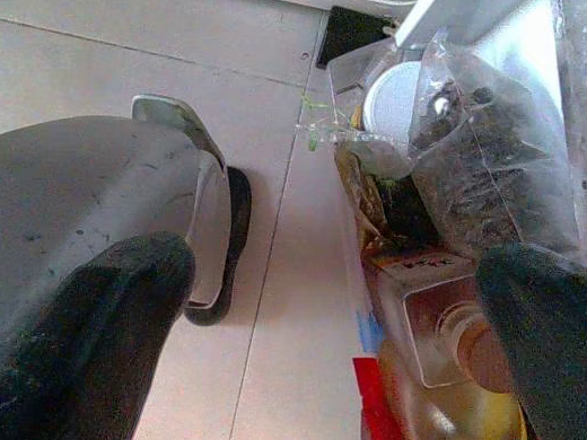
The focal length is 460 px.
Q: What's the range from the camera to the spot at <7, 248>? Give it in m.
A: About 0.097 m
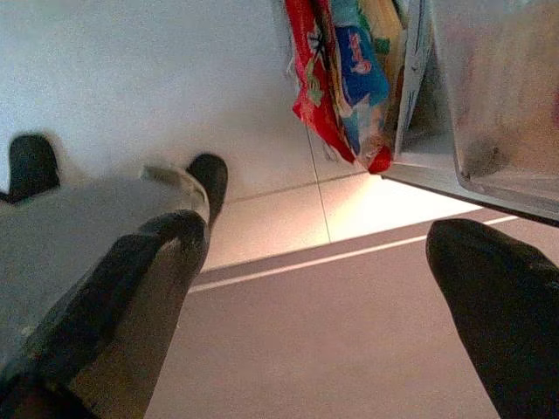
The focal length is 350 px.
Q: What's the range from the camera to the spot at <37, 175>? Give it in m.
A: About 0.577 m
